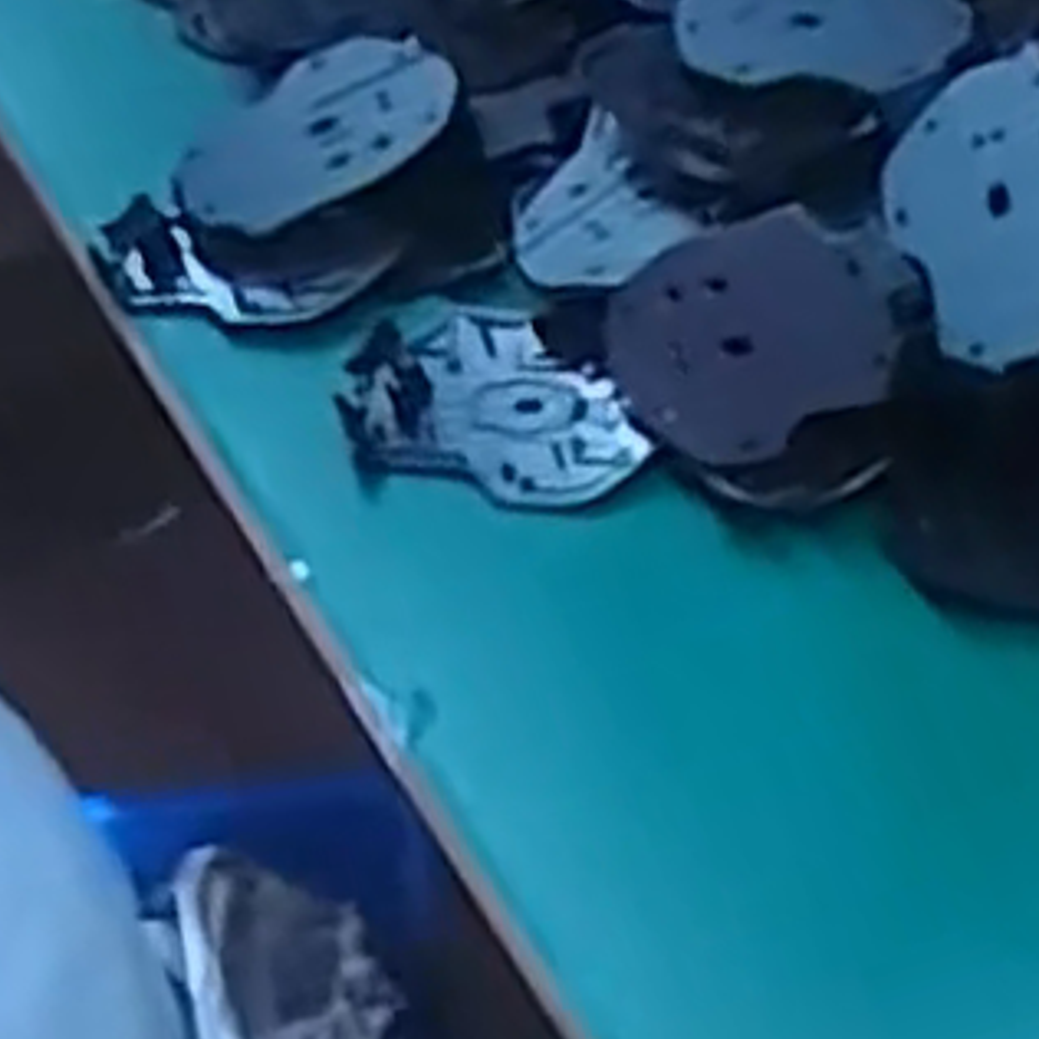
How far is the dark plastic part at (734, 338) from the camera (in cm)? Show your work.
Edges: (629, 411), (880, 281)
Real size ~ 9.0 cm
Apparent size = sqrt((880 - 629)**2 + (411 - 281)**2) = 283 px
Focal length ~ 2140 px
Depth = focal length * real size / apparent size = 2140 * 9.0 / 283 = 68.1 cm
